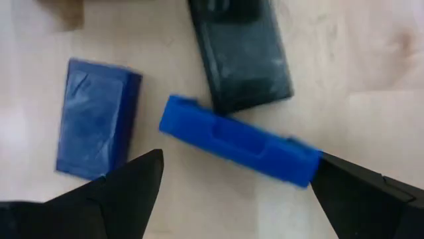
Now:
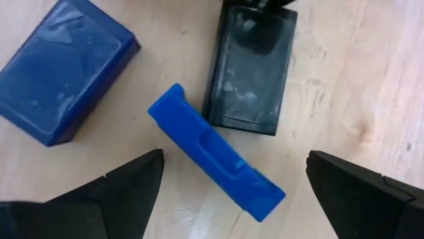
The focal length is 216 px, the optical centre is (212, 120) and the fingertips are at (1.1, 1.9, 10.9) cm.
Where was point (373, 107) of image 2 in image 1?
[407, 9]
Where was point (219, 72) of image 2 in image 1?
[210, 63]
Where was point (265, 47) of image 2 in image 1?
[248, 13]
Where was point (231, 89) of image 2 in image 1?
[229, 72]
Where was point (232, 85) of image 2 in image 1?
[229, 68]
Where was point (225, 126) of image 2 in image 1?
[240, 108]
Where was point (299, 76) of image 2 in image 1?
[297, 21]
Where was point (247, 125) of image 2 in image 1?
[260, 98]
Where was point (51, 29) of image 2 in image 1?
[72, 97]
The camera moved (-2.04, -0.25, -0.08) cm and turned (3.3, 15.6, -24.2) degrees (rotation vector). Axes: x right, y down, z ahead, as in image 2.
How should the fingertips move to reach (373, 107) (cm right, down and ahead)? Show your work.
In image 1: (407, 9)
Lens distortion: small
Corrected for the turn = (407, 9) rotated by (-3.3, -15.6, 24.2) degrees = (337, 103)
Disparity in x = 337 - 373 = -36 px
Pixels from centre = 337 - 212 = 125 px
Depth = (focal length × move right - pixels from centre × move ahead) / disparity = (216 × (-2.04) - 125 × (-0.08)) / (-36) = (-440.64 - (-10)) / (-36) = -430.64 / (-36) = 12.0 cm
Right of the camera = (x - centre x) × depth / focal length = (373 - 212) × 12.0 / 216 = 8.9 cm
Down from the camera = (y - centre y) × depth / focal length = (107 - 120) × 12.0 / 216 = -0.7 cm
From the fingertips = (right, down, depth) - fingertips = (8.9, -0.7, 12.0) - (1.1, 1.9, 10.9) = (7.8, -2.6, 1.1) cm
Would closing now pinch that exact spot? no
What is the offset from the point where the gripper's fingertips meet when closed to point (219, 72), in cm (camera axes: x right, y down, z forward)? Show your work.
In image 1: (210, 63)
Lens distortion: small
Corrected for the turn = (210, 63) rotated by (-3.3, -15.6, 24.2) degrees = (174, 66)
Disparity in x = 174 - 219 = -45 px
Pixels from centre = 174 - 212 = -38 px
Depth = (focal length × move right - pixels from centre × move ahead) / disparity = (216 × (-2.04) - (-38) × (-0.08)) / (-45) = (-440.64 - 3.04) / (-45) = -443.68 / (-45) = 9.9 cm
Right of the camera = (x - centre x) × depth / focal length = (219 - 212) × 9.9 / 216 = 0.3 cm
Down from the camera = (y - centre y) × depth / focal length = (72 - 120) × 9.9 / 216 = -2.2 cm
From the fingertips = (right, down, depth) - fingertips = (0.3, -2.2, 9.9) - (1.1, 1.9, 10.9) = (-0.8, -4.1, -1.0) cm
Would closing now pinch that exact spot? no
